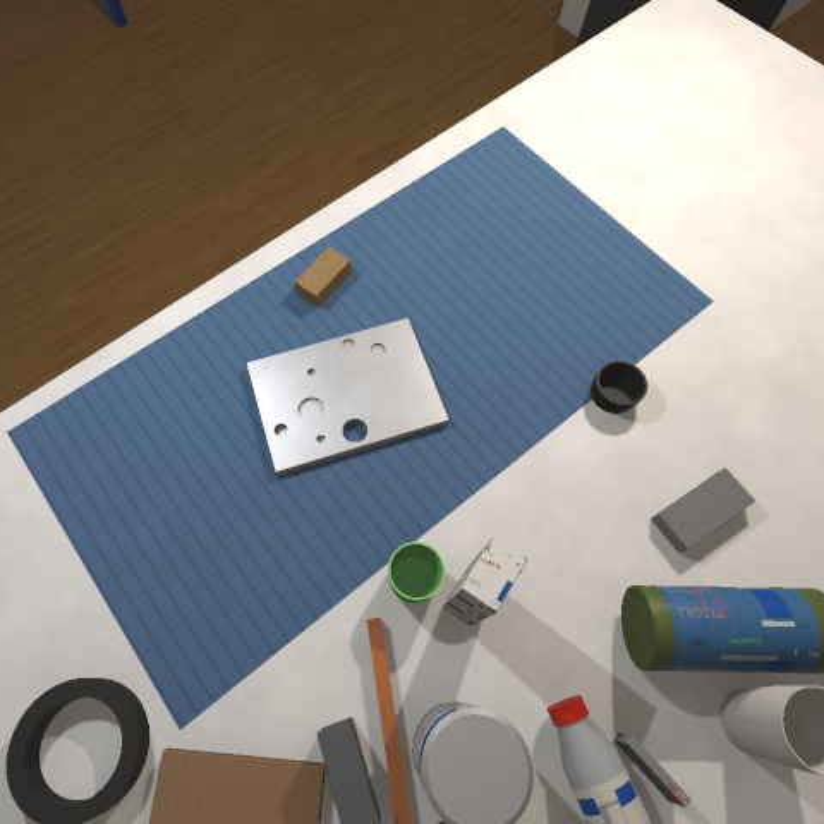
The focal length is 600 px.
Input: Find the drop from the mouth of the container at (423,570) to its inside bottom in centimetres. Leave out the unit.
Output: 4.4
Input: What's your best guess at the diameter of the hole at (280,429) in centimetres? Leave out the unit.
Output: 1.3
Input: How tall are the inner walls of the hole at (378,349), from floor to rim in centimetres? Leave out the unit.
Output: 0.3
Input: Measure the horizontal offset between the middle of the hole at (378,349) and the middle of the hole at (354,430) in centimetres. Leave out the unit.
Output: 9.4
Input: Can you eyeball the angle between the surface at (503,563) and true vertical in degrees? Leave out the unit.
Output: 90
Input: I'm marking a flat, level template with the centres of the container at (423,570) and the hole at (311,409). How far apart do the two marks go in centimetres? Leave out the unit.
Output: 19.2
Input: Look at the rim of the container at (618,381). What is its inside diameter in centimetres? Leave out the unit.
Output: 4.5
